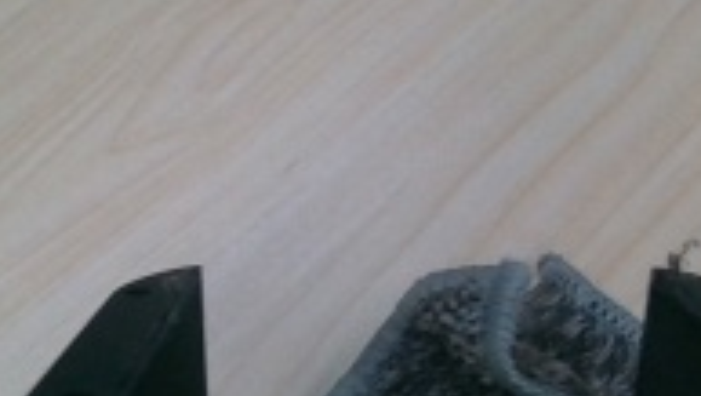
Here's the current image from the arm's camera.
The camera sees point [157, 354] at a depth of 0.082 m.
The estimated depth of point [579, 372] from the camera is 0.157 m.
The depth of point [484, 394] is 0.143 m.
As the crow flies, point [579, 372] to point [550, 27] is 0.092 m.
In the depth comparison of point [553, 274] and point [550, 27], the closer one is point [553, 274].
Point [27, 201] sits 0.181 m from the camera.
